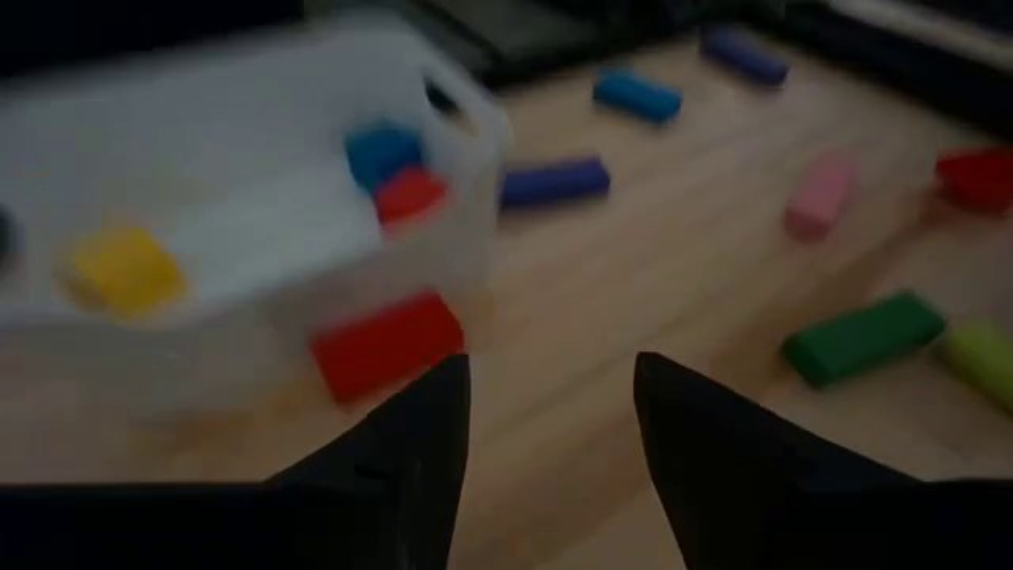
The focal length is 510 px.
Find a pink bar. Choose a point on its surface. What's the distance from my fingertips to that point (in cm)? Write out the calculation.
Where the fingertips would meet: at (557, 379), depth ≈ 11.0 cm
Pink bar: at (820, 193), depth ≈ 29.9 cm
Forward = object depth - fingertip depth = 29.9 - 11.0 = 18.9 cm
Right of the fingertips ≈ 17.3 cm
Down from the fingertips ≈ -7.5 cm
Straight-line distance = √(forward² + right² + down²) = √(18.9² + 17.3² + (-7.5)²) = 26.7 cm
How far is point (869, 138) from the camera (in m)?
0.367
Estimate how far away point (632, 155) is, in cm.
34.4
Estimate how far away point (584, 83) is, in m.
0.409
